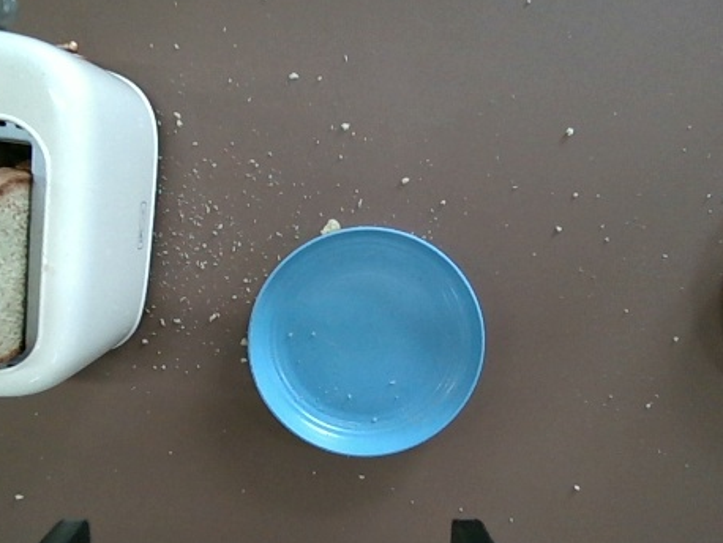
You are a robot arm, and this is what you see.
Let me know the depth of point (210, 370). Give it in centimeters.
53.0 cm from the camera.

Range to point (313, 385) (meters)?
0.533 m or so.

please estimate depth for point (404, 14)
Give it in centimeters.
The camera is 50.2 cm from point (404, 14).

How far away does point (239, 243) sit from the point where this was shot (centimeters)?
Approximately 51.7 cm.

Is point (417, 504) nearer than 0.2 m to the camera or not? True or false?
false

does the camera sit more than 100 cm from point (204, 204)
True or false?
false

